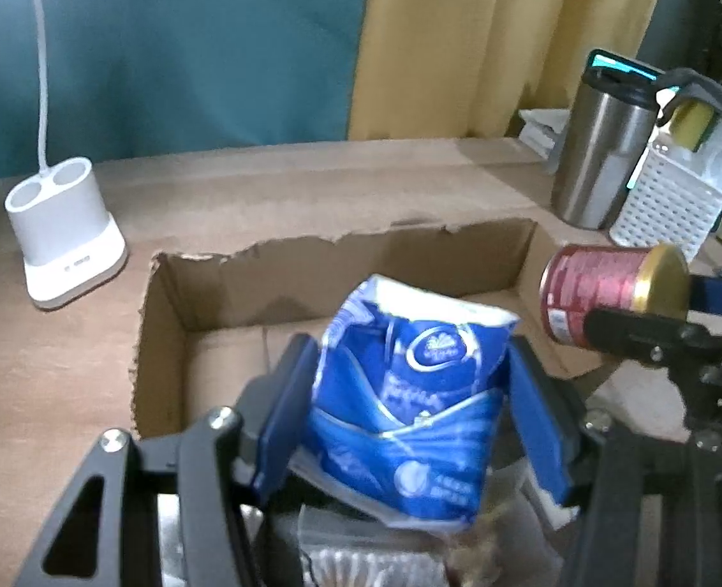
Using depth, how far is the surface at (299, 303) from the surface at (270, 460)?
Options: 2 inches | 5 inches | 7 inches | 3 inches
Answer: 7 inches
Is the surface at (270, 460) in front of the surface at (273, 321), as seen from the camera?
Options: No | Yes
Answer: Yes
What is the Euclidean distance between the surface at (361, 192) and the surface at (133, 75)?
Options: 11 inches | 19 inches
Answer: 11 inches
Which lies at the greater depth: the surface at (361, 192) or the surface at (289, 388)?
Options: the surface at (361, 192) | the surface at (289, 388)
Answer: the surface at (361, 192)
